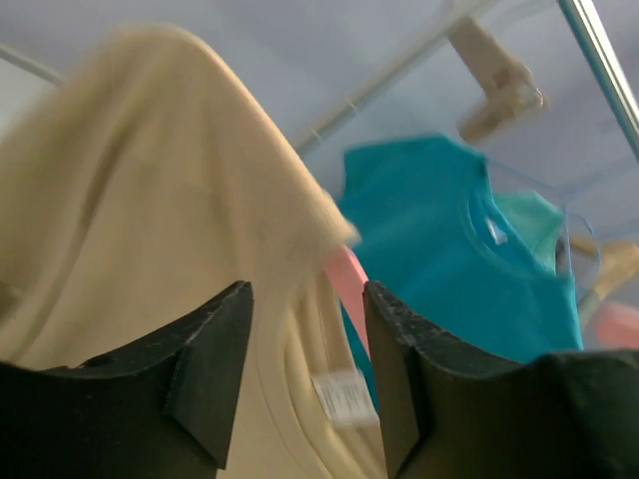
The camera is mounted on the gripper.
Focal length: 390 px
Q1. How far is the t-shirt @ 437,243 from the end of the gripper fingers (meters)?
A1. 0.398 meters away.

